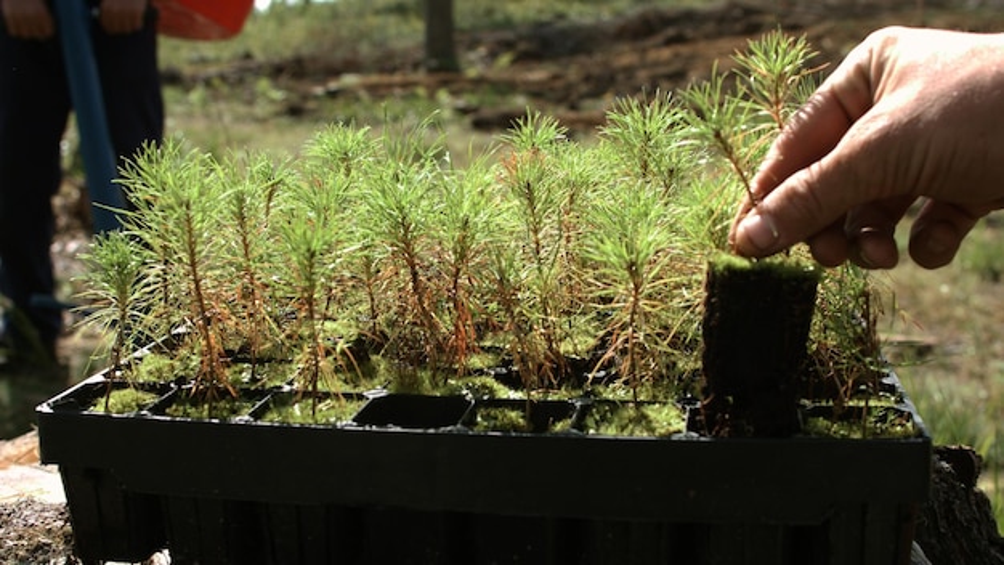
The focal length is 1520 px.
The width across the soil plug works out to 4.5 centimeters.
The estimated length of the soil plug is 7.7 centimeters.
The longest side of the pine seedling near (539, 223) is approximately 13.9 centimeters.
